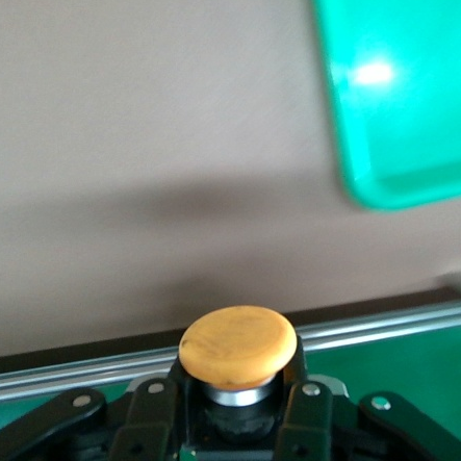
(1) What is the distance between the camera and the yellow-capped button? Roughly is fine.
Solution: 125 mm
(2) How wide must the gripper open to fit around the yellow-capped button? Roughly is fine.
Solution: 38 mm
